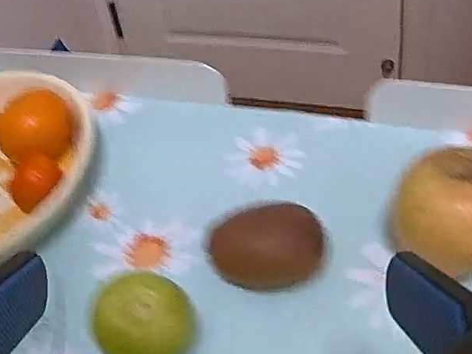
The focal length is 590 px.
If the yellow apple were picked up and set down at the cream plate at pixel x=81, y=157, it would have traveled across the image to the left.
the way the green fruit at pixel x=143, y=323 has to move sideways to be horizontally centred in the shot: right.
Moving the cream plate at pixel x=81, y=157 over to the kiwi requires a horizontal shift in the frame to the right.
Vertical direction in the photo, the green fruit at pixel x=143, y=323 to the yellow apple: up.
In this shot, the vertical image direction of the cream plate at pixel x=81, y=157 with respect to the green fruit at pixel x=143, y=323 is up.
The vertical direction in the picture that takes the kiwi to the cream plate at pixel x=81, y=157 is up.
